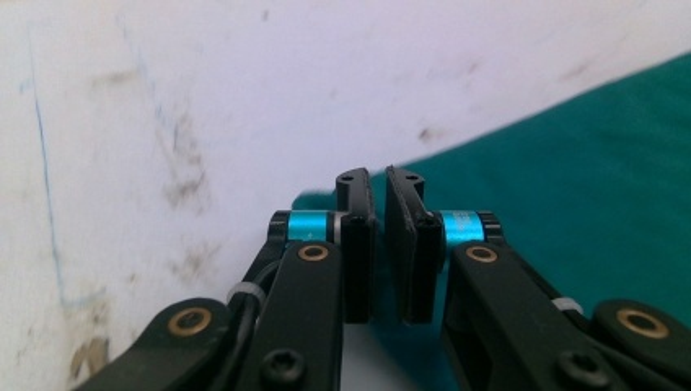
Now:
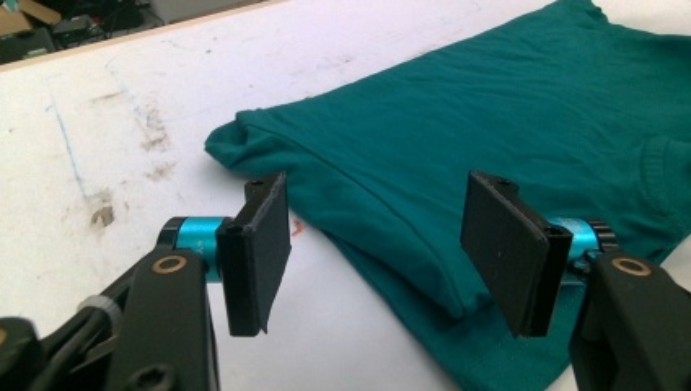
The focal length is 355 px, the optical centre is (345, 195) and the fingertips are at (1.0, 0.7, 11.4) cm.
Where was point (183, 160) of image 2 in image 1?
[232, 241]
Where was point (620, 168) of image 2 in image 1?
out of view
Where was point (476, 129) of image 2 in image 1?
out of view
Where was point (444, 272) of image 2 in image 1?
out of view
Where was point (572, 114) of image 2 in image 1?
out of view
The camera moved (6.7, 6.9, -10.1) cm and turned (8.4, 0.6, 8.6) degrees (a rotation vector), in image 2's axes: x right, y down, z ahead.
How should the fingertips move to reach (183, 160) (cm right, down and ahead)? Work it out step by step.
In image 1: (232, 241)
Lens distortion: small
Without the rotation = (232, 241) rotated by (-8.4, -0.6, -8.6) degrees = (236, 313)
Parallax in y = 313 - 160 = 153 px
Pixels from centre = 313 - 195 = 118 px
Depth = (focal length × move down - pixels from centre × move ahead) / parallax = (355 × 6.9 - 118 × (-10.1)) / 153 = (2449.5 - (-1191.8)) / 153 = 3641.3 / 153 = 23.8 cm
Right of the camera = (x - centre x) × depth / focal length = (183 - 345) × 23.8 / 355 = -10.9 cm
Down from the camera = (y - centre y) × depth / focal length = (160 - 195) × 23.8 / 355 = -2.3 cm
From the fingertips = (right, down, depth) - fingertips = (-10.9, -2.3, 23.8) - (1.0, 0.7, 11.4) = (-11.9, -3.0, 12.4) cm
Would the fingertips close on that exact spot? no
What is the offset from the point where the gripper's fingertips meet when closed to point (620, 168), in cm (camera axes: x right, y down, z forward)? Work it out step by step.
In image 1: out of view, so can't triangulate
Depth by eye ≈ 18.9 cm
Right of the camera ≈ 14.8 cm
Down from the camera ≈ -1.5 cm
From the fingertips = (right, down, depth) - fingertips = (14.8, -1.5, 18.9) - (1.0, 0.7, 11.4) = (13.8, -2.2, 7.5) cm
Would the fingertips close on that exact spot? no
